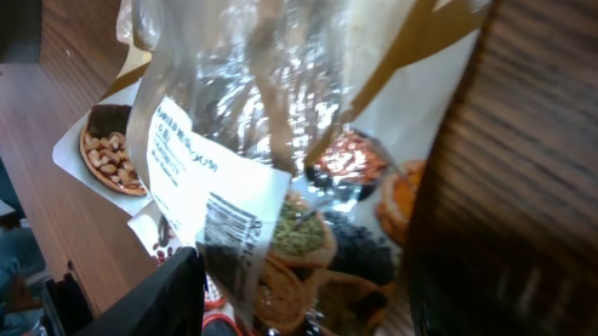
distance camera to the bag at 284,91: 3 inches
